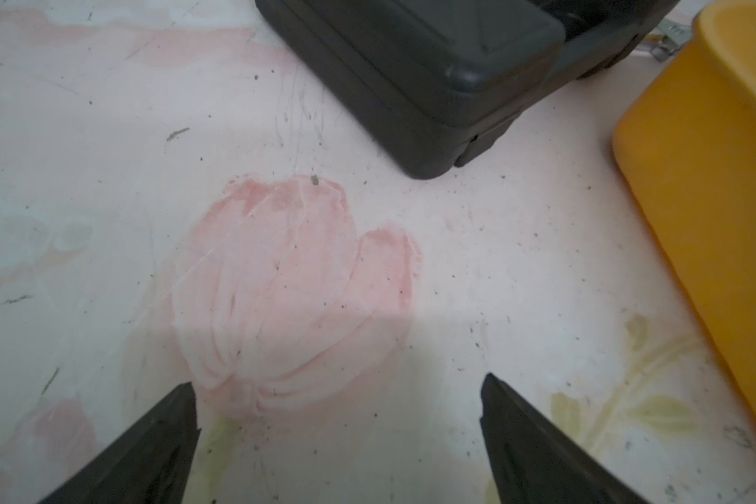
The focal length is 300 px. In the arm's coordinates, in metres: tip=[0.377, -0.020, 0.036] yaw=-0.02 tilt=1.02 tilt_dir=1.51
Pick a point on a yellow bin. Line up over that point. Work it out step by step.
Yellow bin: at (692, 135)
Going straight down, the gripper lands at: (338, 404)
Gap right in the image ~ 0.156 m
Gap up in the image ~ 0.096 m
Image right, in the arm's axes = (cos(yaw), sin(yaw)) = (cos(-0.02), sin(-0.02)) = (1.000, -0.020)
Image up, in the arm's axes = (-sin(yaw), cos(yaw)) = (0.020, 1.000)
Move = gap right * image right + gap up * image up = 0.156 * (1.000, -0.020) + 0.096 * (0.020, 1.000) = (0.158, 0.093) m
Target = tip + move = (0.377, -0.020) + (0.158, 0.093) = (0.535, 0.073) m
Distance to move = sqrt(0.158**2 + 0.093**2) = 0.183 m
Already lined up (within 0.02 m)? 0.183 >= 0.02, so no
